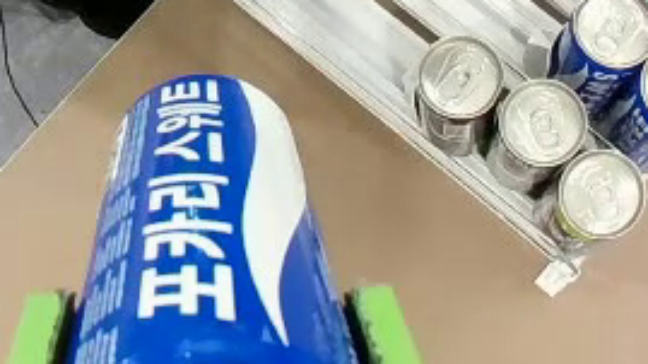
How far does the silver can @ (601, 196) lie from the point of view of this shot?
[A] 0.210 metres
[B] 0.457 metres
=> [B] 0.457 metres
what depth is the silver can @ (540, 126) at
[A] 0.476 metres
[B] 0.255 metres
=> [A] 0.476 metres
